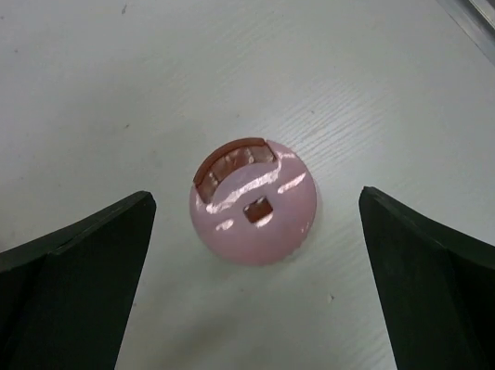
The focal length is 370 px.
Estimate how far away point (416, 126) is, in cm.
24.1
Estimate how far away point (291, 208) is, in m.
0.130
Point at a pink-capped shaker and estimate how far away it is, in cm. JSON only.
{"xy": [253, 217], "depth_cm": 12.8}
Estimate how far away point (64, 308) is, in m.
0.084
